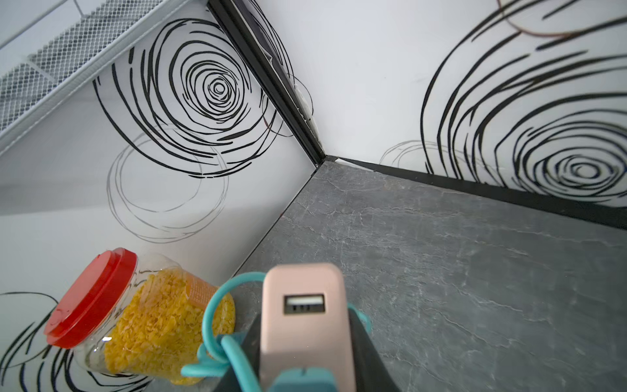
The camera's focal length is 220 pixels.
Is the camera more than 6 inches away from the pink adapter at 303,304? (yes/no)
No.
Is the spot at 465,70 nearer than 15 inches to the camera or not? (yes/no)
Yes.
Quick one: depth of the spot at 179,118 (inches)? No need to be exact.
16
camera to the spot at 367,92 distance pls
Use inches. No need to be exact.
14
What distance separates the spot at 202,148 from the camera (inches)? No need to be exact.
17
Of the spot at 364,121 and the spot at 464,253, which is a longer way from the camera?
spot at 364,121
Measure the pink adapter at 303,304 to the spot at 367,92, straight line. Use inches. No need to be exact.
14
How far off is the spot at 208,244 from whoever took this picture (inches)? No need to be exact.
19
